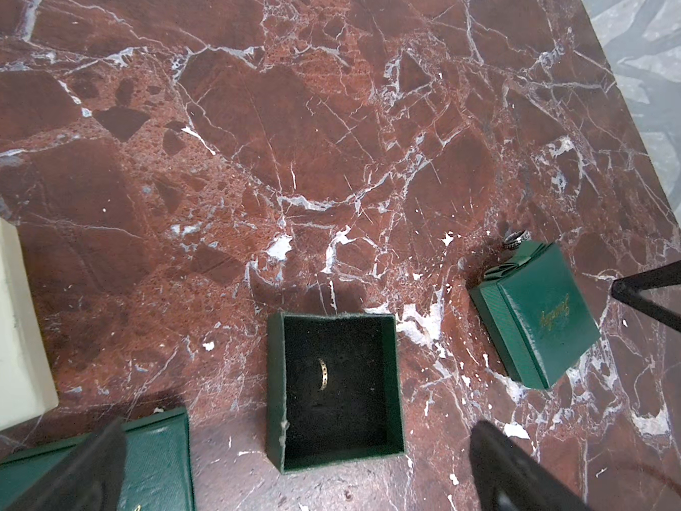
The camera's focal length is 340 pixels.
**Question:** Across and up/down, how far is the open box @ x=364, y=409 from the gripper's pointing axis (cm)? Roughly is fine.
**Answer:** Right: 4cm, down: 10cm

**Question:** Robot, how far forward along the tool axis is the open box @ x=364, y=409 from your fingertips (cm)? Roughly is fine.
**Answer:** 9cm

